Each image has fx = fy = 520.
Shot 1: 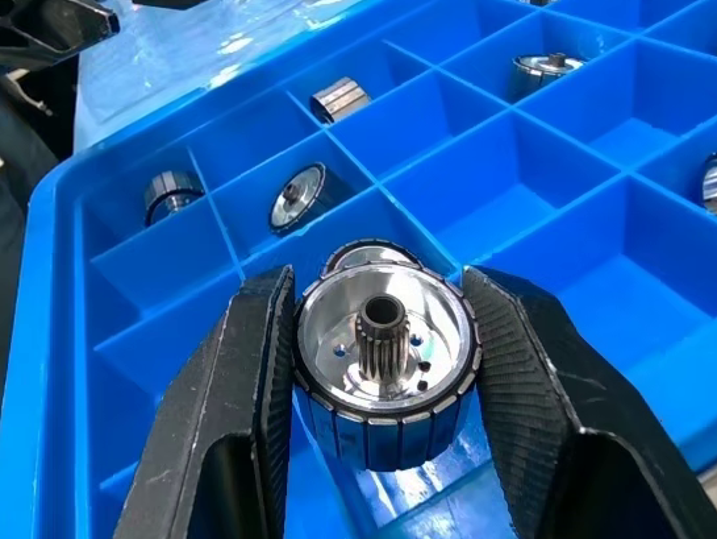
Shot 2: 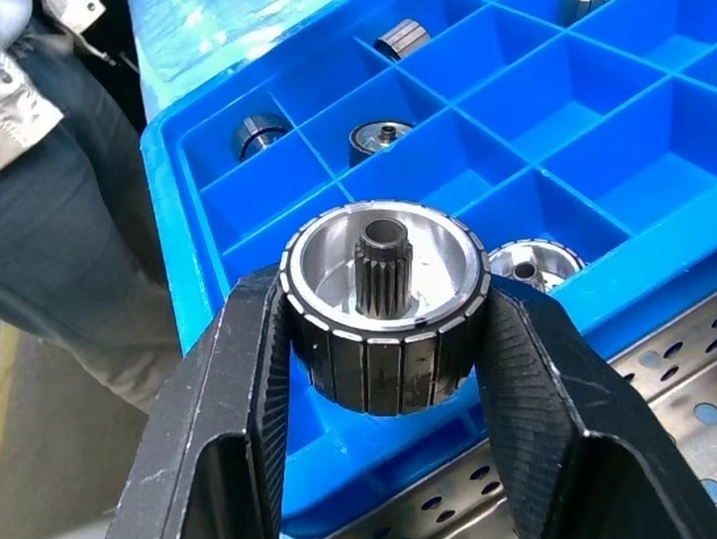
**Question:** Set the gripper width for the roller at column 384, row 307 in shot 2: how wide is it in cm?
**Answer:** 3.2 centimetres.

